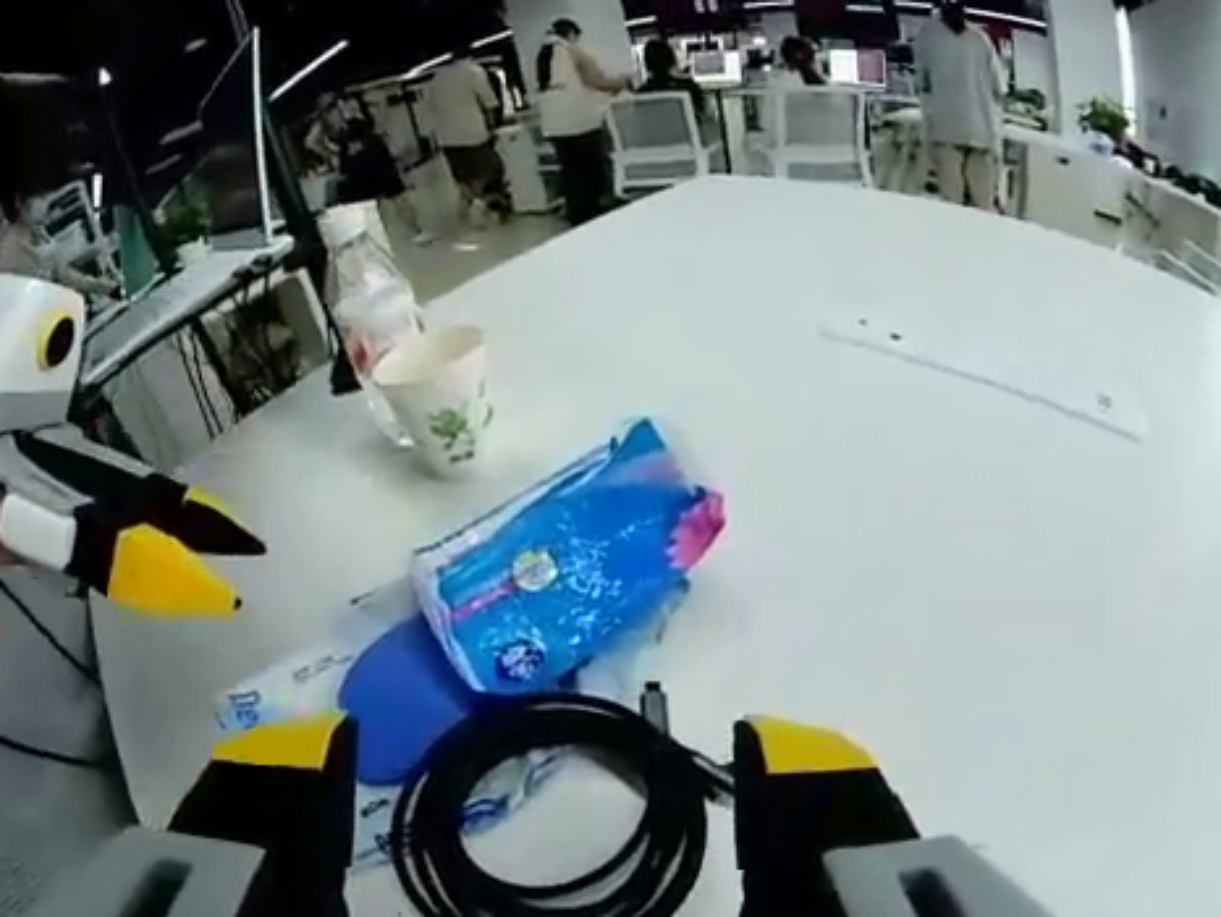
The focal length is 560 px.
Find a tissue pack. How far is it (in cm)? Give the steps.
Location: (559, 548)
Edges: (441, 645), (704, 487)
Apparent span = √((704 - 441)² + (645 - 487)²) = 307 px
Real span ≈ 13.3 cm
Depth = focal length · real span / apparent span = 560 · 13.3 / 307 = 24.3 cm
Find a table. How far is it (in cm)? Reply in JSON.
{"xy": [978, 590], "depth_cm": 19.6}
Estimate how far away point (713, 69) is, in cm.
269.7
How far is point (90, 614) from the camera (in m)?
0.347
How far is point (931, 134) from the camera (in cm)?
174.9
